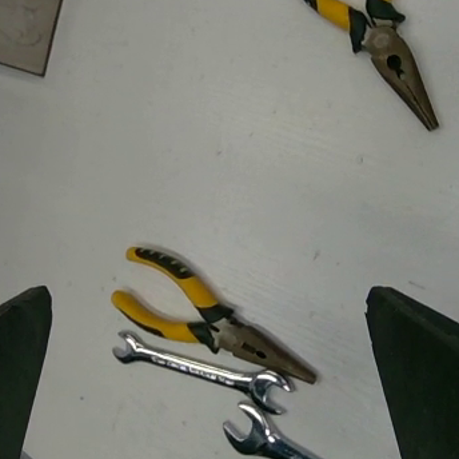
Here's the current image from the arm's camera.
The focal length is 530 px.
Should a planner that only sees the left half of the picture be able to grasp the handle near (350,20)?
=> no
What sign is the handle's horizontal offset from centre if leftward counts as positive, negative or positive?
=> negative
